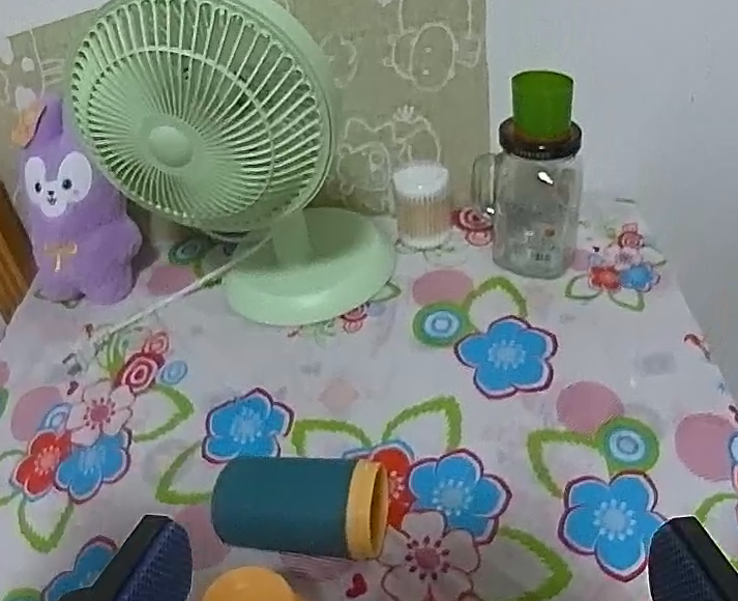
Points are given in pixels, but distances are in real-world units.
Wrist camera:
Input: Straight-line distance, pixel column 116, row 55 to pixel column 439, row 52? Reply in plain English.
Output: About 32.7 cm, straight-line.
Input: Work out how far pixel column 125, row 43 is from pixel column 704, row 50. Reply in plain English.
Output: About 55.8 cm, straight-line.
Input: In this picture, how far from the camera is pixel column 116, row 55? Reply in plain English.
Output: 39.0 cm or so.
